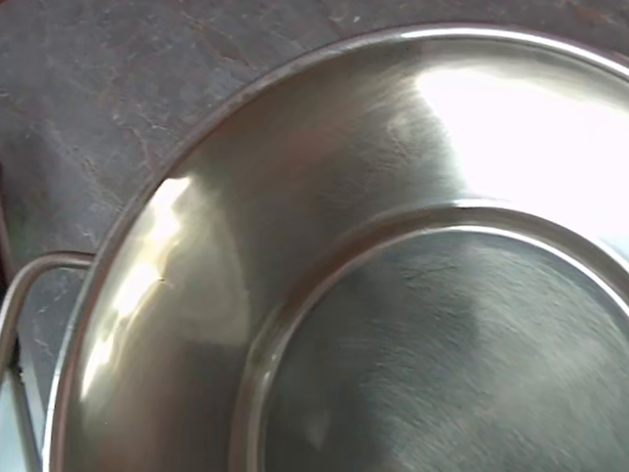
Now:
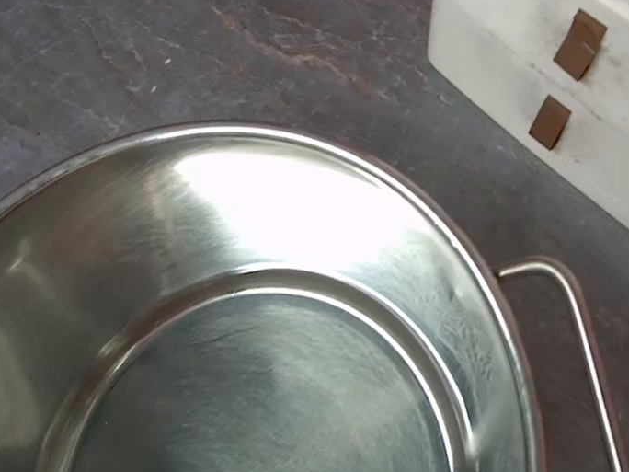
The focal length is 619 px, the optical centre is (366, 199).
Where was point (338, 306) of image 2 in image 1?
[547, 250]
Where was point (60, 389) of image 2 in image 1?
[265, 305]
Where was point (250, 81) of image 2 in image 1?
[456, 8]
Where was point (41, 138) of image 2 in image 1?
[250, 69]
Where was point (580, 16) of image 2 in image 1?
out of view
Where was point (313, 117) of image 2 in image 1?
hidden
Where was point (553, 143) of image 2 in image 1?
out of view
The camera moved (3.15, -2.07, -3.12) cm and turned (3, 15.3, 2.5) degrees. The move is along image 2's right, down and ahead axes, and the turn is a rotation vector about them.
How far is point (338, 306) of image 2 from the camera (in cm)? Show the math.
Same point in image 1: (547, 250)
Lens distortion: small, but non-square pixels can throw off triangulation
Estimated depth ≈ 42.1 cm
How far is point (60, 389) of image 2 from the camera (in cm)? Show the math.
Same point in image 1: (265, 305)
Lens distortion: small, but non-square pixels can throw off triangulation
Estimated depth ≈ 37.5 cm
